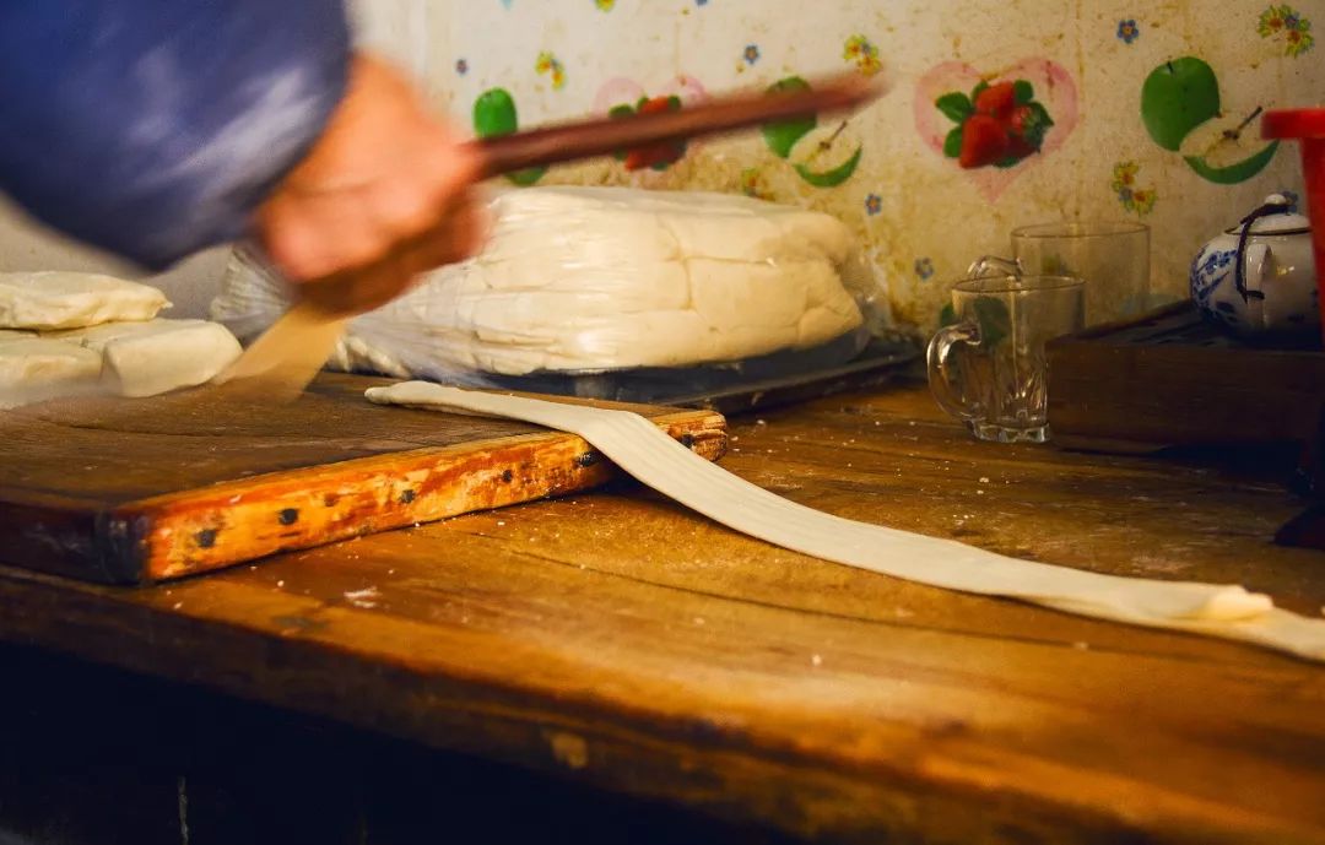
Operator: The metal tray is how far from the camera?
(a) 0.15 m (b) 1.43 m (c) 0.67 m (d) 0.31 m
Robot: (b)
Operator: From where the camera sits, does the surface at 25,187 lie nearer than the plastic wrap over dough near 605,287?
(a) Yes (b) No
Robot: (a)
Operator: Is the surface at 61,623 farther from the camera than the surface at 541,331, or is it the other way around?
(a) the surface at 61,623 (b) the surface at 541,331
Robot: (b)
